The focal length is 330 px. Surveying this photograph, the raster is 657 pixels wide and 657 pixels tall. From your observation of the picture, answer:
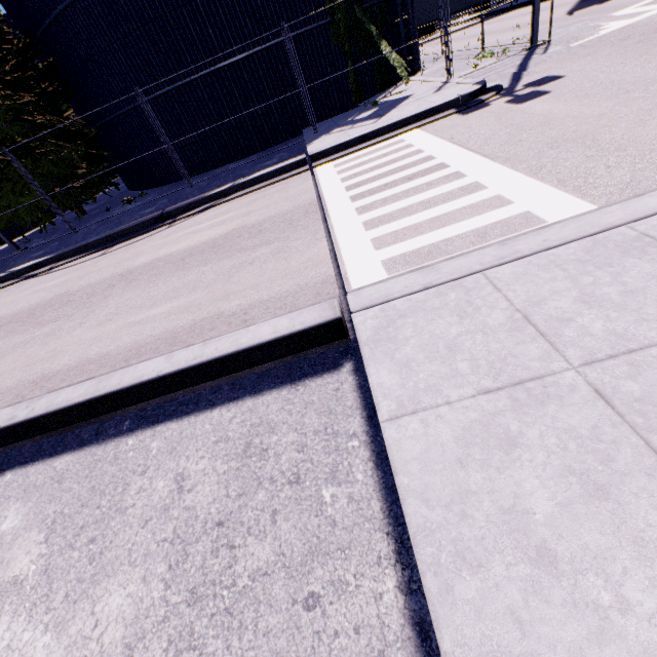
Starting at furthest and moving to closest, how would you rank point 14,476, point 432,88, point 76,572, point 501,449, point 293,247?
point 432,88 → point 293,247 → point 14,476 → point 76,572 → point 501,449

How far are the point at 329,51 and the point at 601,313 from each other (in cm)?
1456

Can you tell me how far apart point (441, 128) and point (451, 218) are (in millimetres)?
4891

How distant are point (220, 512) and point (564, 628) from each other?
221 cm

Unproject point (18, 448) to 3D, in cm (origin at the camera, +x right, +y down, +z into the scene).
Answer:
(-383, 148, 406)

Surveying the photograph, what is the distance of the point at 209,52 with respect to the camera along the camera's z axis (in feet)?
37.6

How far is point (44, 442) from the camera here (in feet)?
13.0

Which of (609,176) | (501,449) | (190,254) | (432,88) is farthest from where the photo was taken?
(432,88)

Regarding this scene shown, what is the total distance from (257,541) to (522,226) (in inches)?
163

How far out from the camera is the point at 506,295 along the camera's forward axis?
8.83 feet

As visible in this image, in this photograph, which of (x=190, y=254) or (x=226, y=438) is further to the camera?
(x=190, y=254)

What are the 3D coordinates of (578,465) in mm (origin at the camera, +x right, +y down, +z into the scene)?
(1252, 686, 1646)

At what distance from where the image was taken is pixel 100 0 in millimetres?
10789

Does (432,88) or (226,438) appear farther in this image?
(432,88)

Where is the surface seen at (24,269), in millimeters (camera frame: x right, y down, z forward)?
(-9577, -1857, 10336)

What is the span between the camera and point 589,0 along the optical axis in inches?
670

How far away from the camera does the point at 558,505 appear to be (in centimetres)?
155

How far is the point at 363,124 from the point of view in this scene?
395 inches

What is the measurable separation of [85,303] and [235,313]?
4352 millimetres

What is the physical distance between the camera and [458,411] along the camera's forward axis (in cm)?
207

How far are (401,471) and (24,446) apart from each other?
4750 mm

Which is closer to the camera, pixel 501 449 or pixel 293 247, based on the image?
pixel 501 449

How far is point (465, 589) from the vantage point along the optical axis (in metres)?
1.43
